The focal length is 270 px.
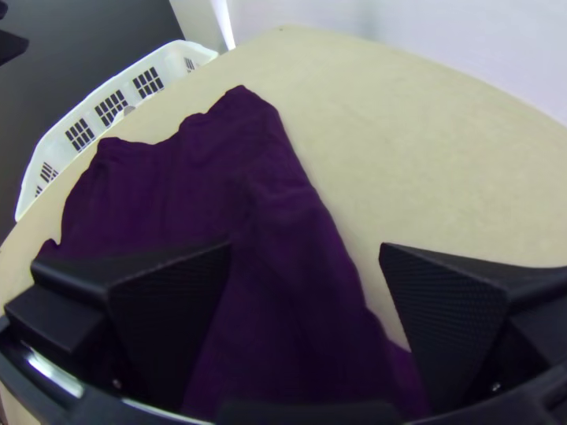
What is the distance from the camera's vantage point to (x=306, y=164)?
20.1cm

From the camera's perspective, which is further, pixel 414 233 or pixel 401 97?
pixel 401 97

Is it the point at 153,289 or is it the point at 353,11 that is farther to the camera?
the point at 353,11

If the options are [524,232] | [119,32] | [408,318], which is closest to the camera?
[408,318]

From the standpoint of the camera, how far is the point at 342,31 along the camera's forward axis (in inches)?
16.34

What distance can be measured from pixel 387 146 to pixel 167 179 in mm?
190

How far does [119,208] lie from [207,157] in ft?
0.321

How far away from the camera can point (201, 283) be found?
8.1 cm

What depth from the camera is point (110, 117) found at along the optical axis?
26.33 inches

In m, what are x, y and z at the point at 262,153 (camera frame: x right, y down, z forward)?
(-0.016, -0.046, 0.205)

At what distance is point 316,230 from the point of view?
15.8 centimetres

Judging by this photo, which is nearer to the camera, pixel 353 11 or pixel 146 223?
pixel 146 223

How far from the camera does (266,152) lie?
0.202 m

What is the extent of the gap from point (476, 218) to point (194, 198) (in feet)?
0.670

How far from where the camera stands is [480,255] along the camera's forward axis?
126 mm

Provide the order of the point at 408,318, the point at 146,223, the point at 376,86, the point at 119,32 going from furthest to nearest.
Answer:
the point at 119,32, the point at 376,86, the point at 146,223, the point at 408,318

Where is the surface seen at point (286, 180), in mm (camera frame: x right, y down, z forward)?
(2, -22, 186)

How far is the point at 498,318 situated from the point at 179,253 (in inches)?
3.27

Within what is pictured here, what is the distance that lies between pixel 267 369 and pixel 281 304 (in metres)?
0.038

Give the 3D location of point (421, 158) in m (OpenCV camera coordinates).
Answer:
(0.100, -0.038, 0.175)

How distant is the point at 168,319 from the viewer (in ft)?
0.217

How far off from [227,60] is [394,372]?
17.56 inches

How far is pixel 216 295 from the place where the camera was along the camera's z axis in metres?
0.092
